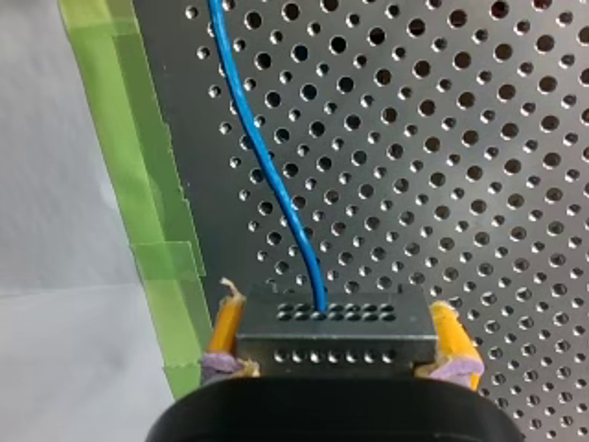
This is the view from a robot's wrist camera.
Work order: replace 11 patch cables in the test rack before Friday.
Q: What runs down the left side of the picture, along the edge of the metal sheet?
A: It is a strip of green tape.
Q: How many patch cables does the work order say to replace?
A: The work order says to replace 11 patch cables.
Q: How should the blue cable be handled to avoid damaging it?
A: Gently, without sharp bends
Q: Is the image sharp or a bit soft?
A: A bit soft and grainy
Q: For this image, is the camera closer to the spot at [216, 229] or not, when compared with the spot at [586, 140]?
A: No.
